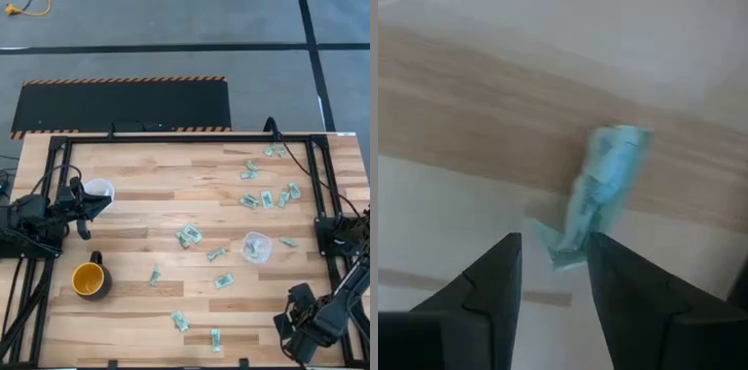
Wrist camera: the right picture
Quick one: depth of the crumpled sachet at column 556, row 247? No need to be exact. Estimated at 12 cm.
